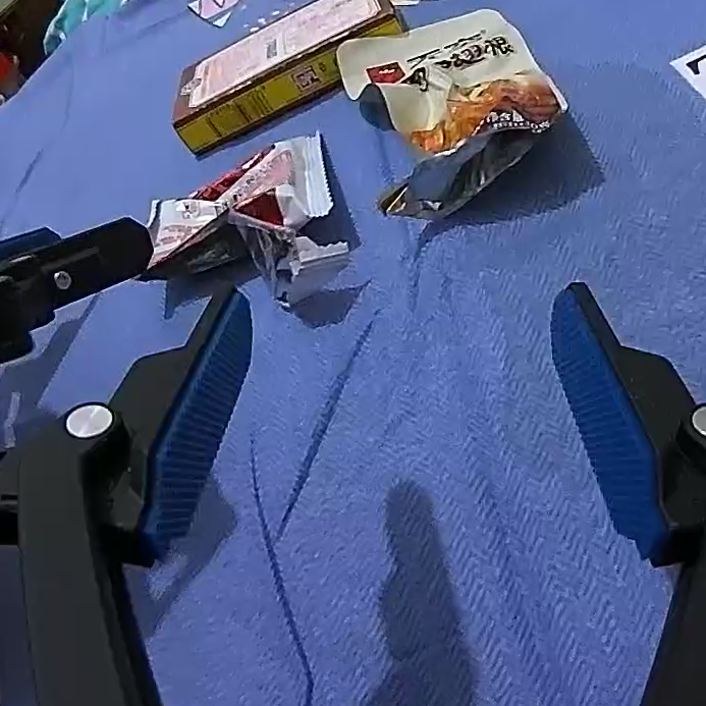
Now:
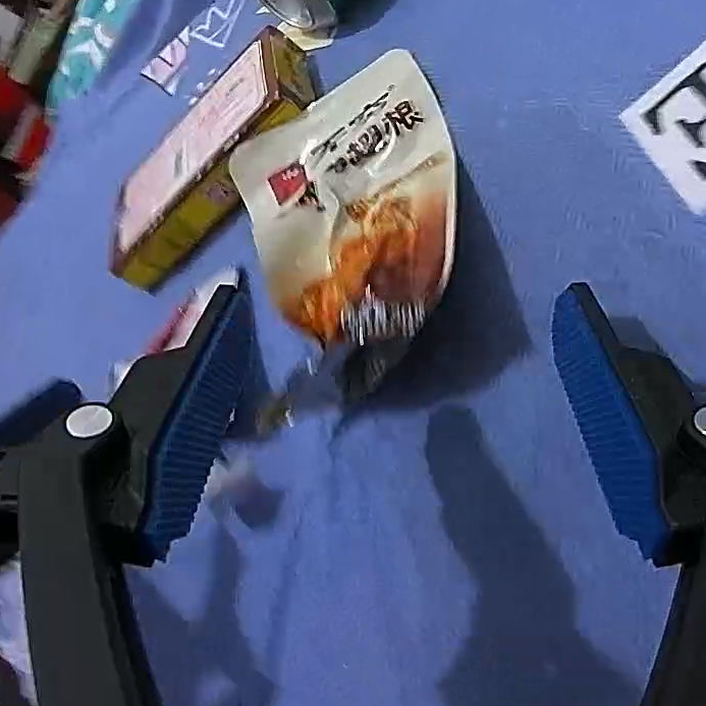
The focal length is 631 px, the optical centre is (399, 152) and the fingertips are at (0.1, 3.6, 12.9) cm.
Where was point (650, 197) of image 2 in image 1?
[690, 103]
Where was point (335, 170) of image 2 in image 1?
[441, 66]
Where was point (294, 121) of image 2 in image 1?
[397, 37]
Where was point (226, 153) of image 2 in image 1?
[333, 44]
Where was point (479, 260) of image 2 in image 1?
[561, 130]
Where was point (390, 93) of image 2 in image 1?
[484, 33]
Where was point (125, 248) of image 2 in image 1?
[196, 106]
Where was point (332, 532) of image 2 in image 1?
[408, 329]
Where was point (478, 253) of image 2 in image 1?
[561, 126]
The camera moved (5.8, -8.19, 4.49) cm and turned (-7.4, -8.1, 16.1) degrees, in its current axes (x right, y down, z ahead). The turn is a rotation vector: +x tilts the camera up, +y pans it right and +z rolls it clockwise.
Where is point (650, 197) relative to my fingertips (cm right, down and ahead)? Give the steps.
Match in image 1: (690, 103)
Lens distortion: large, but it mostly cancels out here
Corrected for the turn = (690, 103) rotated by (7.4, 8.1, -16.1) degrees = (775, -88)
Parallax in y = -88 - 197 = -285 px
Pixels from centre = -88 - 152 = -240 px
Depth = (focal length · move down - pixels from centre · move ahead) / parallax = (631 · (-8.19) - (-240) · 4.49) / (-285) = (-5167.89 - (-1077.6)) / (-285) = -4090.29 / (-285) = 14.4 cm
Right of the camera ≈ 6.1 cm
Down from the camera ≈ 1.1 cm
Offset = (right, down, depth) - fingertips = (6.1, 1.1, 14.4) - (0.1, 3.6, 12.9) = (6.0, -2.5, 1.5) cm
Would the fingertips close on that exact spot? no
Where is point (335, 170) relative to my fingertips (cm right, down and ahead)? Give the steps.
Match in image 1: (441, 66)
Lens distortion: small
Corrected for the turn = (441, 66) rotated by (7.4, 8.1, -16.1) degrees = (495, -42)
Parallax in y = -42 - 170 = -212 px
Pixels from centre = -42 - 152 = -194 px
Depth = (focal length · move down - pixels from centre · move ahead) / parallax = (631 · (-8.19) - (-194) · 4.49) / (-212) = (-5167.89 - (-871.06)) / (-212) = -4296.83 / (-212) = 20.3 cm
Right of the camera = (x - centre x) · depth / focal length = (335 - 399) · 20.3 / 631 = -2.1 cm
Down from the camera = (y - centre y) · depth / focal length = (170 - 152) · 20.3 / 631 = 0.6 cm
Offset = (right, down, depth) - fingertips = (-2.1, 0.6, 20.3) - (0.1, 3.6, 12.9) = (-2.2, -3.0, 7.4) cm
Would the fingertips close on that exact spot? no
